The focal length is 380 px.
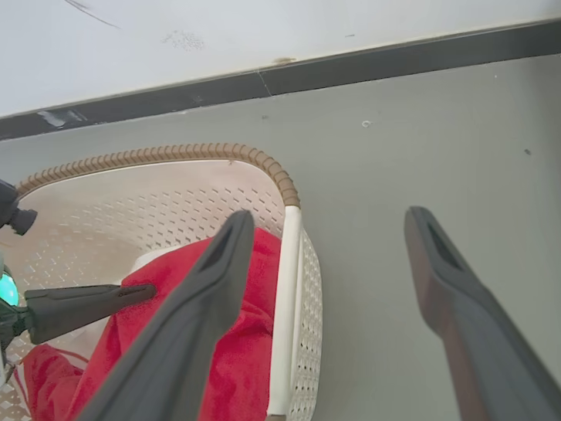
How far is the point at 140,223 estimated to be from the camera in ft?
1.248

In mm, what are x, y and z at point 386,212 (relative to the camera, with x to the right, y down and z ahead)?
(107, 2, 376)

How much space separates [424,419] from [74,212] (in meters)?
0.348

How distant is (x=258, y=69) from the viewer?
1.457 feet

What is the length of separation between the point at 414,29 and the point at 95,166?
32.4 centimetres

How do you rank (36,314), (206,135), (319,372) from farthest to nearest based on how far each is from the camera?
(206,135) → (319,372) → (36,314)

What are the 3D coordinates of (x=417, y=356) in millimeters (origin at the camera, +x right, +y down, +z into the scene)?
(114, 122, 312)

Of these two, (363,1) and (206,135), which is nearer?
(363,1)

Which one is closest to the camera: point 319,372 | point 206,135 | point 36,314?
point 36,314

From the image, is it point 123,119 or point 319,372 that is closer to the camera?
point 319,372

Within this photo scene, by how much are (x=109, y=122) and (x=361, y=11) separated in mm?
386

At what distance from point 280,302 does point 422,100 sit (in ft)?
1.065

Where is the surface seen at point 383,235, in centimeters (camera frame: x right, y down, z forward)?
(10.1, 2.4, 36.6)

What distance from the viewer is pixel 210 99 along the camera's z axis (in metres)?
0.494

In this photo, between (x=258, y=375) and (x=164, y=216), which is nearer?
(x=258, y=375)

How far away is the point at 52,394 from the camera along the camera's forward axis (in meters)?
0.321

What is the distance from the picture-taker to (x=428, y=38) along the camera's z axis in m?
0.378

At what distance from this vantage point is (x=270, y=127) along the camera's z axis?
469 millimetres

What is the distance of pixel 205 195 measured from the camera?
12.93 inches

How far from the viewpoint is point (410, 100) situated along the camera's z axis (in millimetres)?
425

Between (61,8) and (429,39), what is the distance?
1.253 feet

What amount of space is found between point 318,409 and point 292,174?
0.236m

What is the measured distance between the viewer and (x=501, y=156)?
0.362 metres
